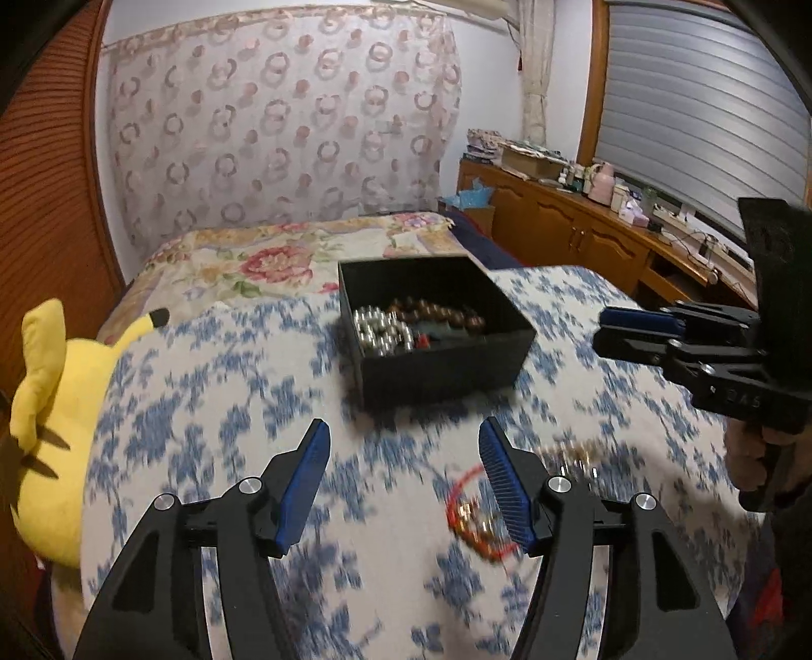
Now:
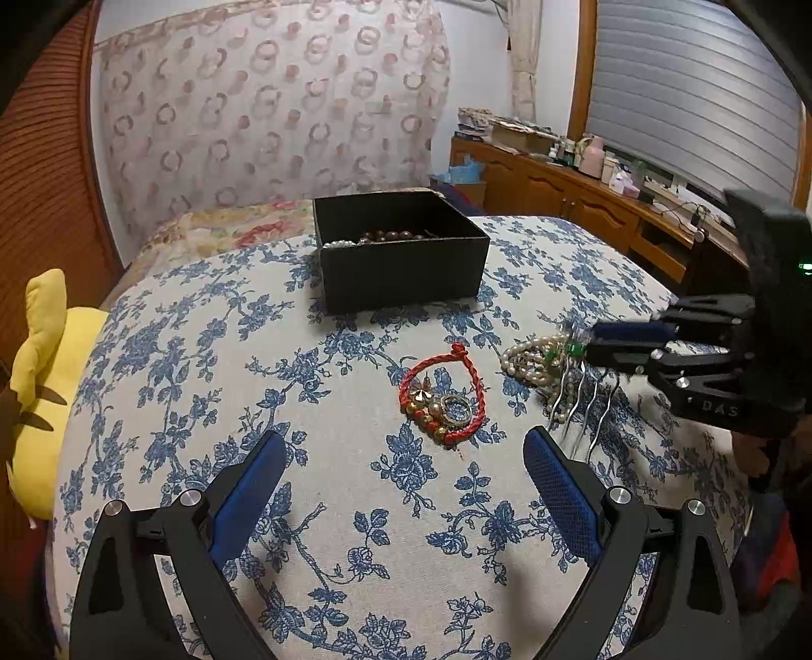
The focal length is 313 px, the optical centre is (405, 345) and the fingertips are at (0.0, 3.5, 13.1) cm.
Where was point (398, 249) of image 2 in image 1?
[442, 354]
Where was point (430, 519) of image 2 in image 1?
[478, 628]
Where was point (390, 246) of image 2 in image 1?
[434, 353]
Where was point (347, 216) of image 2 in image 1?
[375, 280]
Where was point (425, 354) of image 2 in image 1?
[468, 462]
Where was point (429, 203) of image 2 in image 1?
[463, 272]
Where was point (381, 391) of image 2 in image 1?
[428, 509]
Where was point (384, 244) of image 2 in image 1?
[428, 350]
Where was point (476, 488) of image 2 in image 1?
[518, 596]
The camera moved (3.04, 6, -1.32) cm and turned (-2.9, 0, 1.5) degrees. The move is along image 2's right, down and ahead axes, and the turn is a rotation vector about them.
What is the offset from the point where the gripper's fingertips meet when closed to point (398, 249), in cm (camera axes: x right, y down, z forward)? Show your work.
Same point in image 1: (442, 354)
Lens distortion: small
Without the rotation = (442, 354) rotated by (2.9, 0, -1.5) degrees = (442, 337)
Shift in y = 337 - 249 = 88 px
Pixels from centre = 337 - 345 = -8 px
Depth = (focal length * move down - pixels from centre * move ahead) / shift = (313 * 6 - (-8) * (-1.32)) / 88 = (1878 - 10.56) / 88 = 1867.44 / 88 = 21.2 cm
Right of the camera: about -0.5 cm
Down from the camera: about -6.8 cm
From the fingertips = (right, down, depth) - fingertips = (-0.5, -6.8, 21.2) - (0.0, 3.5, 13.1) = (-0.5, -10.3, 8.1) cm
Between the fingers? no
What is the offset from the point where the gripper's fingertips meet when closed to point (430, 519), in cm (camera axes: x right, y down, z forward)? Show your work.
Same point in image 1: (478, 628)
Lens distortion: too large to triangulate
Depth by eye: about 13.1 cm
Right of the camera: about 1.2 cm
Down from the camera: about 8.2 cm
From the fingertips = (right, down, depth) - fingertips = (1.2, 8.2, 13.1) - (0.0, 3.5, 13.1) = (1.2, 4.7, 0.0) cm
Between the fingers? no
